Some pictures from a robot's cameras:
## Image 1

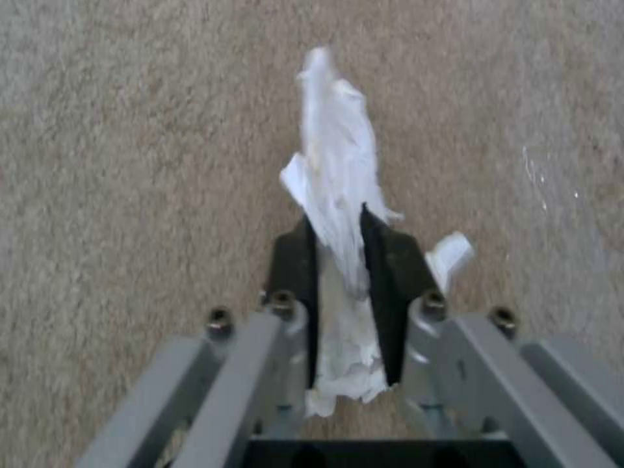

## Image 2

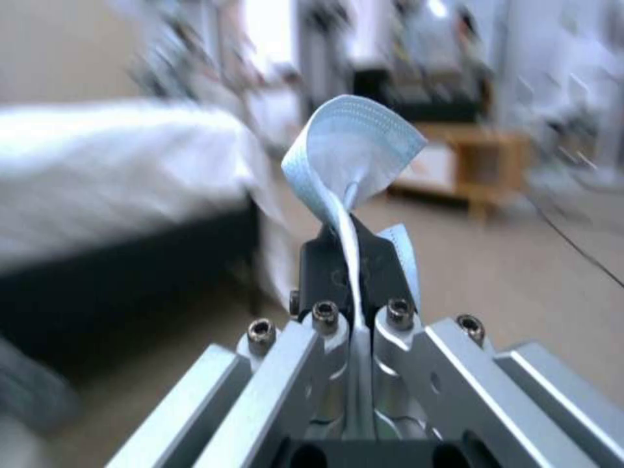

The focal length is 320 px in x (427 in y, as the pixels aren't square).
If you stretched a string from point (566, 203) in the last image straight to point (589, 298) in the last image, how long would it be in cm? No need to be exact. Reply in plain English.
Around 140 cm.
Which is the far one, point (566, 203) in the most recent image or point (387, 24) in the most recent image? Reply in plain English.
Point (387, 24) in the most recent image is more distant.
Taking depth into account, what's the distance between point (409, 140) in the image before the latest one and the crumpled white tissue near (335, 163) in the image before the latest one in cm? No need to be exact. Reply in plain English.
Just about 5 cm.
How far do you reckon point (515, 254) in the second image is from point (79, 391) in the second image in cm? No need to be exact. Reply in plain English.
approx 185 cm
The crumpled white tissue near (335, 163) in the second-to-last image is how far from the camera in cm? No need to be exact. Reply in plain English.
Its depth is about 13 cm.
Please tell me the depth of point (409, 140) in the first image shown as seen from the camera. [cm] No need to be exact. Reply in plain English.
Roughly 16 cm.
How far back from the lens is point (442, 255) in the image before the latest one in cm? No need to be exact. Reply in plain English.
Roughly 15 cm.
